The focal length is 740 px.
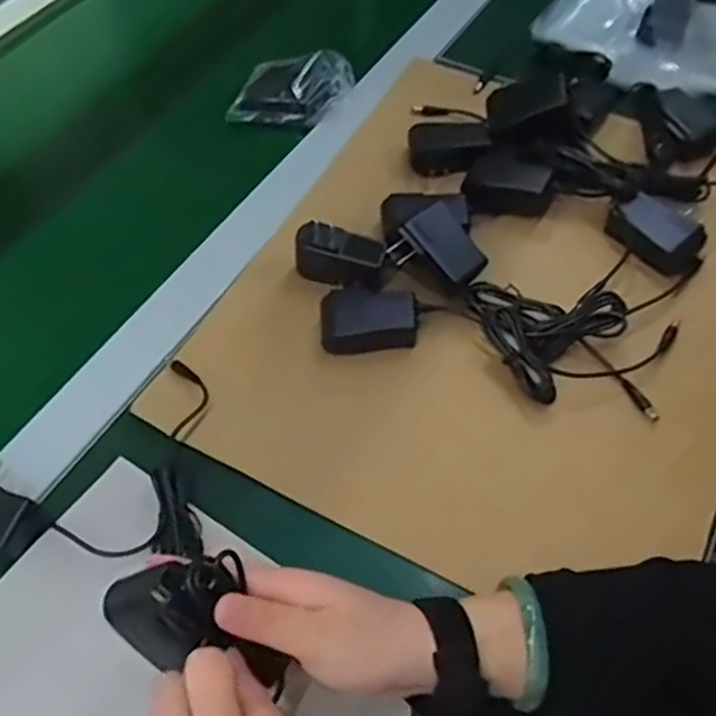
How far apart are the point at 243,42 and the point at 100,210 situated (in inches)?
30.04

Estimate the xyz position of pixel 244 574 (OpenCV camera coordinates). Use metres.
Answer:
(-0.059, 0.112, 0.384)

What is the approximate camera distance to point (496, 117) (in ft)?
2.214

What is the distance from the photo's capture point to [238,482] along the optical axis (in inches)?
20.13

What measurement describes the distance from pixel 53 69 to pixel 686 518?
690 millimetres

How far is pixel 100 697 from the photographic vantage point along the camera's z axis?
438 millimetres

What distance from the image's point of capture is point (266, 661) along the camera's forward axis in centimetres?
36.9

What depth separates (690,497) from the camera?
599 millimetres

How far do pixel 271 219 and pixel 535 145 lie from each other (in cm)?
27.3

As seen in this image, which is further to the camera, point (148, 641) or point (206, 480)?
point (206, 480)

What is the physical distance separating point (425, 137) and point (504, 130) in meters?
0.070

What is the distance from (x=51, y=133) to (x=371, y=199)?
0.329 meters

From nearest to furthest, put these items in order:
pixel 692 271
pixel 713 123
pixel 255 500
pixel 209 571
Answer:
pixel 209 571
pixel 255 500
pixel 692 271
pixel 713 123

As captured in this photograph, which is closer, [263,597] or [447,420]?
[263,597]

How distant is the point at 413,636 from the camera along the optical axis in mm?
376

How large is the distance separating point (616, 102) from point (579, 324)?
0.268 metres

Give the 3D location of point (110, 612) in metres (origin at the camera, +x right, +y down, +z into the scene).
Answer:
(-0.126, 0.129, 0.377)

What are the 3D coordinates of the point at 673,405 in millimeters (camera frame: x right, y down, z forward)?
(247, 37, 583)

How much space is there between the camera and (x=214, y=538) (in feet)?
1.618

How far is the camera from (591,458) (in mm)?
611

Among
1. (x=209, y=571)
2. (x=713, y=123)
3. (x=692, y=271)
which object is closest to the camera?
(x=209, y=571)

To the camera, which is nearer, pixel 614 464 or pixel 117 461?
pixel 117 461

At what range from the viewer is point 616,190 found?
2.021 ft
